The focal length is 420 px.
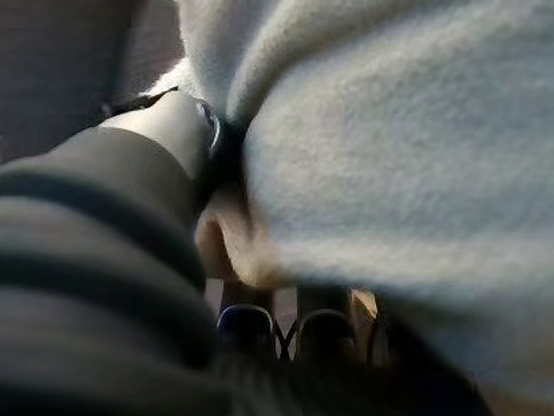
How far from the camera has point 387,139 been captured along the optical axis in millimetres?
73

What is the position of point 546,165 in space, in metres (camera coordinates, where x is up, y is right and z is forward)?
(0.006, 0.039, 0.061)

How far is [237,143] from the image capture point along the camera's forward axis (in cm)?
10.6

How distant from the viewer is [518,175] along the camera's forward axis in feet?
0.207

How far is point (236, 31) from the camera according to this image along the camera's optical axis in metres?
0.092

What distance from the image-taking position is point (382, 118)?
0.073m

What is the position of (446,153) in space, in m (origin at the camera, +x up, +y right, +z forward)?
(0.009, 0.028, 0.068)

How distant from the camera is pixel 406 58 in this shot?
0.222ft

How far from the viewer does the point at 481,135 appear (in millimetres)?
65

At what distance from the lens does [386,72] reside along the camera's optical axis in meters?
0.070

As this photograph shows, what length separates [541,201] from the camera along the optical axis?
62mm
